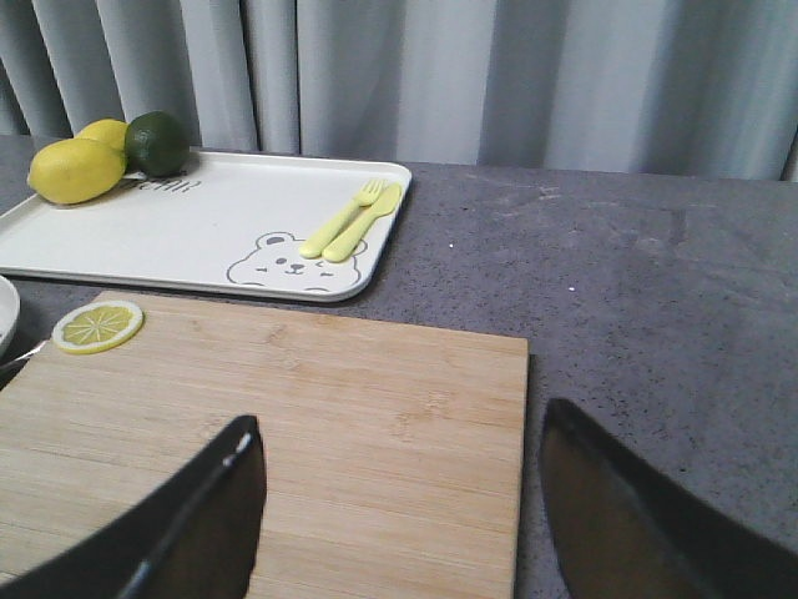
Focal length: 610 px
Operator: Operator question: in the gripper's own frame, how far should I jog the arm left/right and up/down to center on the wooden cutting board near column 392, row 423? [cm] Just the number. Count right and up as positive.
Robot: [-0.6, -12.9]
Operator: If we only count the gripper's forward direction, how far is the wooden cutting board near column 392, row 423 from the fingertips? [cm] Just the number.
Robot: 20.7
